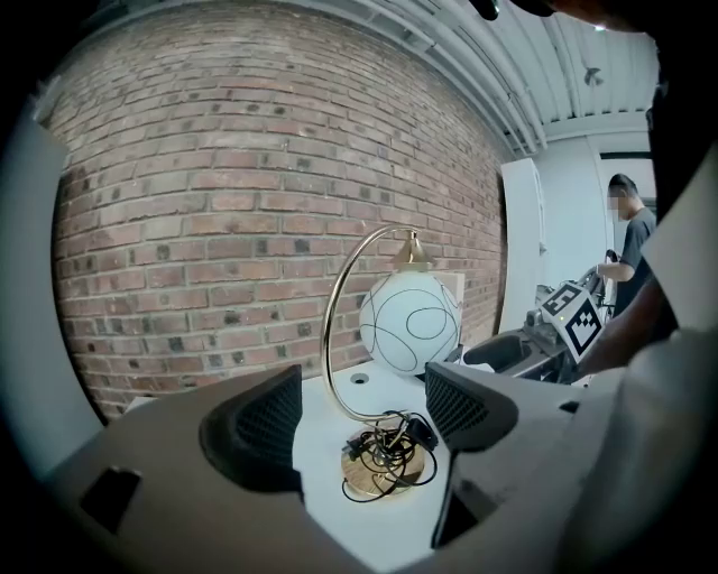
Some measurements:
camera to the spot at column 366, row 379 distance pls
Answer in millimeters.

480

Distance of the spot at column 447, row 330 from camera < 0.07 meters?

No.

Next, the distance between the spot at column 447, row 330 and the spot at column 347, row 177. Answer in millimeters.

498

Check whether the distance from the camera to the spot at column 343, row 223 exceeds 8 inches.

Yes.

